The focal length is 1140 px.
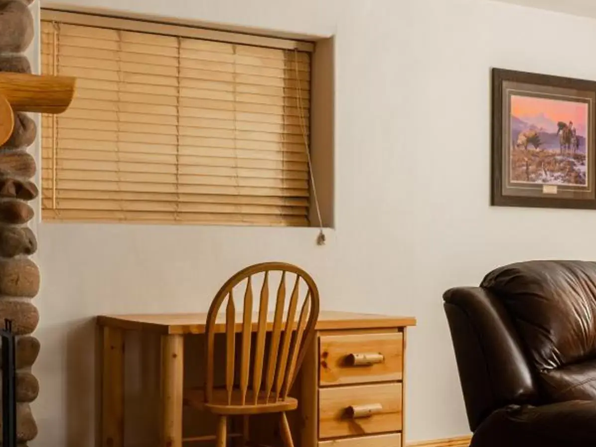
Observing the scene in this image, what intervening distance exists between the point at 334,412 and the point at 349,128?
4.96ft

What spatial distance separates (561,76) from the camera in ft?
20.7

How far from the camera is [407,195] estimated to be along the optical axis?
18.6 feet

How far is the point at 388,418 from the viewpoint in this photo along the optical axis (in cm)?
472

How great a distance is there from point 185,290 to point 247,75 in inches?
41.8

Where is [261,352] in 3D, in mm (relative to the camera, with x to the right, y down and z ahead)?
(-133, 469, 4124)

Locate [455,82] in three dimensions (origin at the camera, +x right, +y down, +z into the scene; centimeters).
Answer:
(79, -71, 586)

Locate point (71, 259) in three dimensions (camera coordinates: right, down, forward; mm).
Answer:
(-918, 144, 4587)

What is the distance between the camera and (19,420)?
4.39 metres

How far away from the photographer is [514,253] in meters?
6.13

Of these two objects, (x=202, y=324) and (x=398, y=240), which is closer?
(x=202, y=324)

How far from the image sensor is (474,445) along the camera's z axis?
356 cm

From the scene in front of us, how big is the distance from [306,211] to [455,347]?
1.96 m

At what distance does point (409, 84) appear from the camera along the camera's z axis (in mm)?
5679

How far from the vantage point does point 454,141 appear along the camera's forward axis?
586 cm

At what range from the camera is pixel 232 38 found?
17.0 feet

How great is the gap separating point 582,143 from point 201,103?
2.39 meters

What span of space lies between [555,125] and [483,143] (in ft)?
1.81

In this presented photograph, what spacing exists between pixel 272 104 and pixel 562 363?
2.20m

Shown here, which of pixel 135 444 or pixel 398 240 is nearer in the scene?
pixel 135 444

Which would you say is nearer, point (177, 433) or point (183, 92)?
point (177, 433)
